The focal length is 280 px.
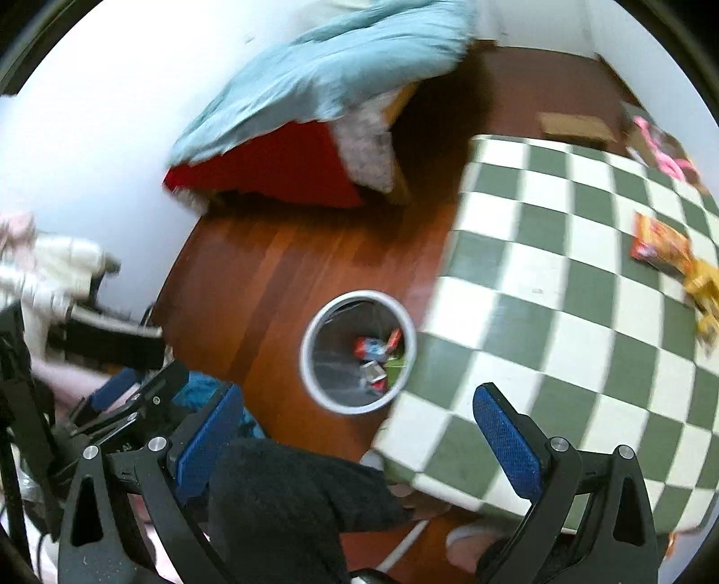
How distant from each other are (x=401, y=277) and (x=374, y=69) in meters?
0.622

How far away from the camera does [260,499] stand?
290 mm

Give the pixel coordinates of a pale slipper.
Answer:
(455,534)

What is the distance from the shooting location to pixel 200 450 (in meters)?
0.069

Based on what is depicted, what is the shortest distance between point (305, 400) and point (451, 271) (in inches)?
26.55

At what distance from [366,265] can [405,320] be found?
1.545 feet

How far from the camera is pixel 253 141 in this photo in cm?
82.4

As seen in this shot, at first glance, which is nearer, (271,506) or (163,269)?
(271,506)

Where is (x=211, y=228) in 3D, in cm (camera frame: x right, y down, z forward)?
(-97.1, -50.8, 162.4)

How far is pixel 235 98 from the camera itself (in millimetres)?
1132

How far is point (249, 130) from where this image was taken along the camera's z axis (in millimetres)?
772

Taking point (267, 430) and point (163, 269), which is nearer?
point (267, 430)

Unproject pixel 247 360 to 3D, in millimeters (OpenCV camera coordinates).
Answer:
(-428, 217, 1013)

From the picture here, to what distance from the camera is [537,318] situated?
26.4 centimetres

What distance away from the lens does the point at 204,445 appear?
0.072 metres

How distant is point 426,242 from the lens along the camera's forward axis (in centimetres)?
87.6

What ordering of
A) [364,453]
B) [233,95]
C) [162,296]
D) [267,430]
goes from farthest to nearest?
[162,296] > [233,95] > [267,430] > [364,453]

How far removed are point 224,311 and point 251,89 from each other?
1.147m
